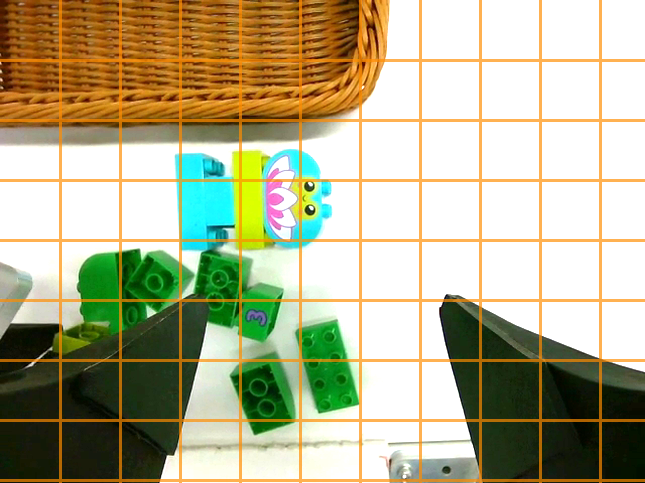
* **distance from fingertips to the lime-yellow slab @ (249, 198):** 12.7cm.
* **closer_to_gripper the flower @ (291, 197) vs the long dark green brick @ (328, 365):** The flower.
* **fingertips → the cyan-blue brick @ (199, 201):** 14.5cm.
